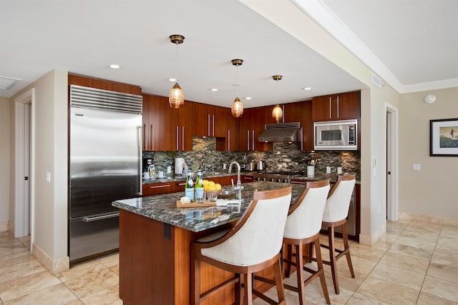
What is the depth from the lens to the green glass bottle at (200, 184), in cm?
226.6
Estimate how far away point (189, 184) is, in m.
2.346
